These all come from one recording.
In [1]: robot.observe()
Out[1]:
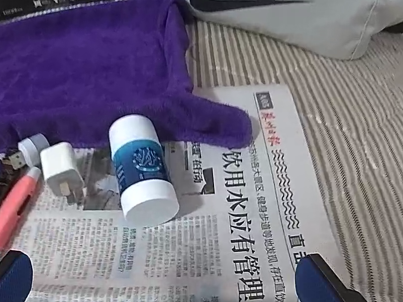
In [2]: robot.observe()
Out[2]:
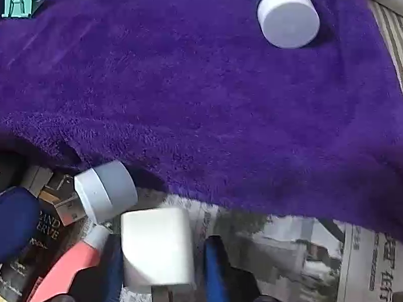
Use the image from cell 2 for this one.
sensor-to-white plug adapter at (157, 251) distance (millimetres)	104
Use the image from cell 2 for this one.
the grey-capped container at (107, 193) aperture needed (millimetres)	24
